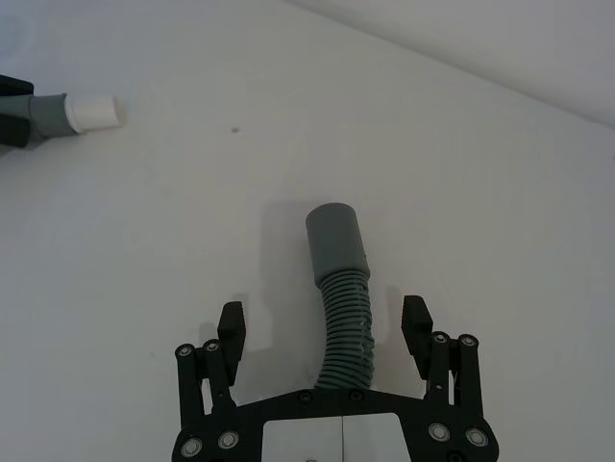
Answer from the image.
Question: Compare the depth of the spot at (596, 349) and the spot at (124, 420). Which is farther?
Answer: The spot at (596, 349).

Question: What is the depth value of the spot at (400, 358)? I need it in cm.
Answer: About 17.6 cm.

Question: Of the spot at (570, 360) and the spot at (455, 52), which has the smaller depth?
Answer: The spot at (570, 360).

